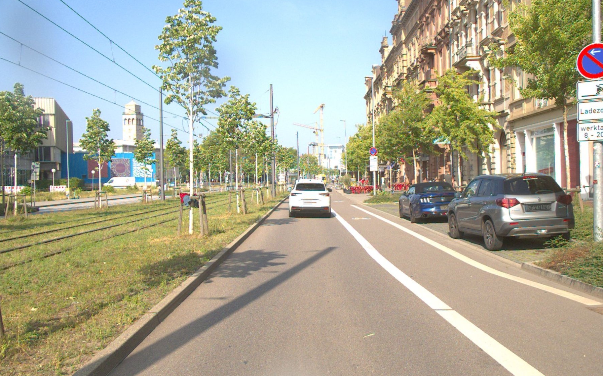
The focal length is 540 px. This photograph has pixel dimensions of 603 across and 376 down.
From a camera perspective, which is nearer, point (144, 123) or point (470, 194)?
point (470, 194)

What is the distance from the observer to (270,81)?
4893cm

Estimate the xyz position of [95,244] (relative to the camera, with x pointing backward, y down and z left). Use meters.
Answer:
(-13.43, 1.32, 5.07)

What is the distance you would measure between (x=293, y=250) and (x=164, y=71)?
5744 mm

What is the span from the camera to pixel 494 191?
12116 millimetres

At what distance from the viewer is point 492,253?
37.5 ft

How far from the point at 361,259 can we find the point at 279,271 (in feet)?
7.03

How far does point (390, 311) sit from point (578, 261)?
379cm

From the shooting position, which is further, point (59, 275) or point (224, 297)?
point (59, 275)

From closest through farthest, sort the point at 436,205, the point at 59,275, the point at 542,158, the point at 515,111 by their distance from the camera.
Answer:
the point at 59,275, the point at 436,205, the point at 542,158, the point at 515,111

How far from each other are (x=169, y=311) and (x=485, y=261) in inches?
259

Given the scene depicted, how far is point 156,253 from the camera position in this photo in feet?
36.8

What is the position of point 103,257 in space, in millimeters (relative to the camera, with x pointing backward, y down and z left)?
(-11085, 1344, 4022)

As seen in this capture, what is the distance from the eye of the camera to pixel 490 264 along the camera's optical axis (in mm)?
10125

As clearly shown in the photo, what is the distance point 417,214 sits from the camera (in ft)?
63.5

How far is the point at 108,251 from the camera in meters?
11.9

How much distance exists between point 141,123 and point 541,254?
124 ft

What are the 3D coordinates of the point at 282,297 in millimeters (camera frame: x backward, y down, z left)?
(-7260, 1394, 256)

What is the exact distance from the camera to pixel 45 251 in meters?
12.8

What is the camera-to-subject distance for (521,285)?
8105 millimetres

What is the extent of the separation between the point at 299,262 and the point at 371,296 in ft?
9.81

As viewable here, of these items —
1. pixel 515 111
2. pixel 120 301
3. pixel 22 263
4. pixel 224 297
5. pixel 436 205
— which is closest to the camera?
pixel 120 301
